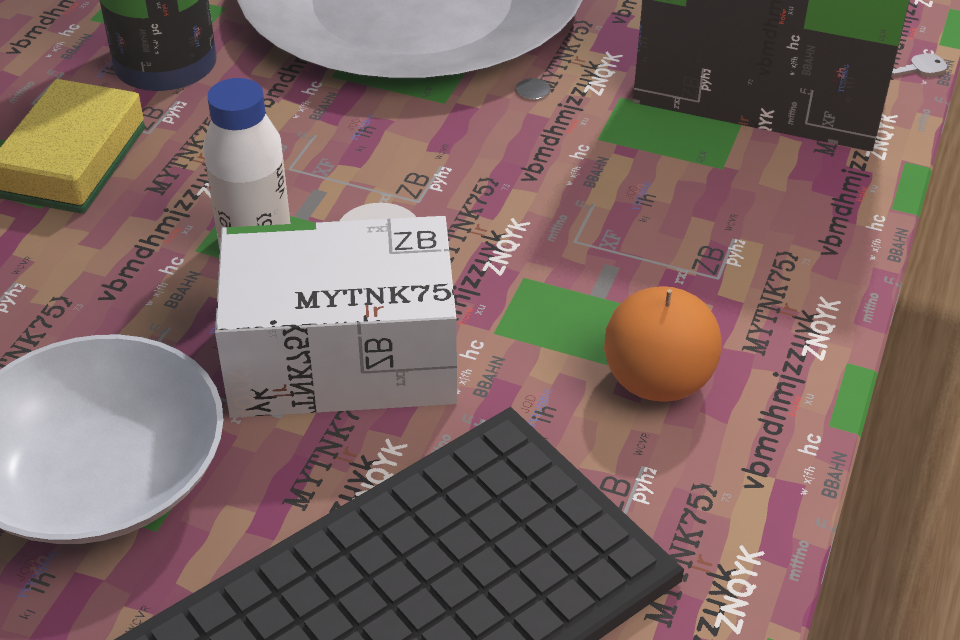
As far as I can tell, the sponge seen at x=69, y=145 is 0.894 m from the camera.
The camera is separated from the coin seen at x=533, y=89 by 0.981 m.
The distance from the camera to the key seen at x=923, y=66 comes out to 0.999 m.
Of the surface at x=912, y=29 and the surface at x=473, y=436, the camera is closer to the surface at x=473, y=436.
From the lens, the bottle seen at x=243, y=158 is about 0.805 m away.
